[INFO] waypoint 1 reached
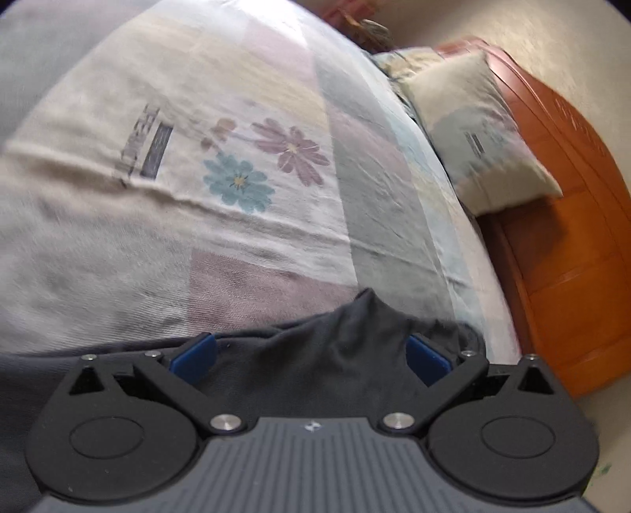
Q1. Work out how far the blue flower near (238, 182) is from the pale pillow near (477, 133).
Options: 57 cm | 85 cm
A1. 85 cm

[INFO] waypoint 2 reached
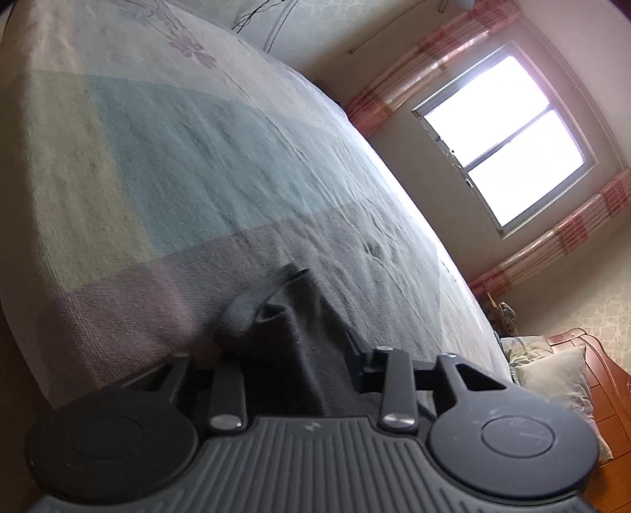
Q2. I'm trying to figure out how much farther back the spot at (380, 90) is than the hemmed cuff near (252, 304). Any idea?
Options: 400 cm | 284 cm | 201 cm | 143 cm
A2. 201 cm

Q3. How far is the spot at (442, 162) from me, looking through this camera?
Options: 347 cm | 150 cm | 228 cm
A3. 228 cm

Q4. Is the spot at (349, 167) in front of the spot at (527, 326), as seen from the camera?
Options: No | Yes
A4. Yes

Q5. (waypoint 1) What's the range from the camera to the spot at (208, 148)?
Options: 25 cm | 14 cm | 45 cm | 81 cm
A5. 25 cm

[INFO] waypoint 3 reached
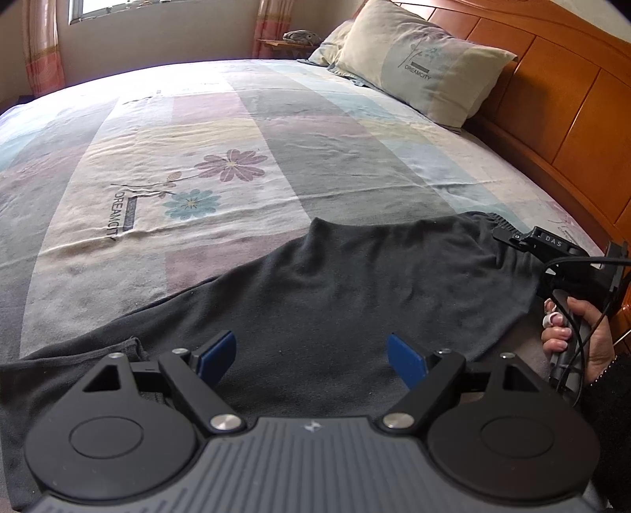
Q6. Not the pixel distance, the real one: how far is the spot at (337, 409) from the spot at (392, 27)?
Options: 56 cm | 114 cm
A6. 114 cm

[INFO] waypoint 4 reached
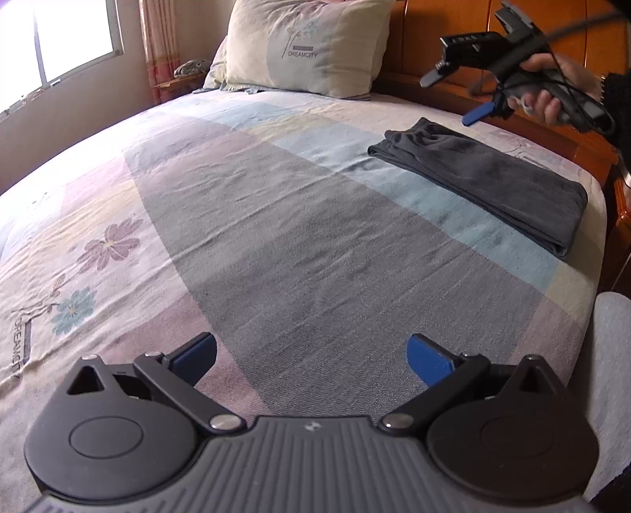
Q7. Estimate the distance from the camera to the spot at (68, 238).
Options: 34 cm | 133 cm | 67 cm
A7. 34 cm

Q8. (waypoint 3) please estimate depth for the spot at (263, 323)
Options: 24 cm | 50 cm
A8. 24 cm

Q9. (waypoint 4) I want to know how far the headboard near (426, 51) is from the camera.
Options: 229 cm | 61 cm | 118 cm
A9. 61 cm

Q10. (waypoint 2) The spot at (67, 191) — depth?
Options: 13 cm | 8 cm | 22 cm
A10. 8 cm

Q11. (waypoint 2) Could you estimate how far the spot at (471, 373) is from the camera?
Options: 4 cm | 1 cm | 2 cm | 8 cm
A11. 8 cm

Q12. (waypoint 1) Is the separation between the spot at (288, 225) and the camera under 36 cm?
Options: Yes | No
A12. Yes

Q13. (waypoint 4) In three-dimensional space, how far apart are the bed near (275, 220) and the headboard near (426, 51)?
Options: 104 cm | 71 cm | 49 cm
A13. 71 cm

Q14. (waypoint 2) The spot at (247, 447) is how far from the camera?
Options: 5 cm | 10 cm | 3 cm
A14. 5 cm

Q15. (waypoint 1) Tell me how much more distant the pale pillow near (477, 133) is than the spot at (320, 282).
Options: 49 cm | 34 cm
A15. 49 cm

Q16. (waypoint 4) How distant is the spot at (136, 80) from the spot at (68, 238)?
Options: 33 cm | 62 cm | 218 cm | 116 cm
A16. 218 cm

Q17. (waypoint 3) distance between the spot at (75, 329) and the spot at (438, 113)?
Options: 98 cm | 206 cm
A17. 98 cm

